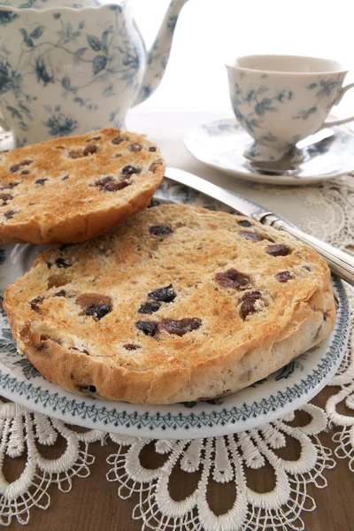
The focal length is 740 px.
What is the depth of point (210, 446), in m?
0.232
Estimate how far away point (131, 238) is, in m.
0.285
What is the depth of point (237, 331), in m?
0.236
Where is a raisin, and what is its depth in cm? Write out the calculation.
Position in the image: (180, 325)
Edges: (161, 326), (201, 324)
Apparent size = √((201 - 161)² + (326 - 324)²) = 40 px
Physical size ≈ 1.3 cm
Depth = focal length × physical size / apparent size = 740 × 1.3 / 40 = 24.1 cm
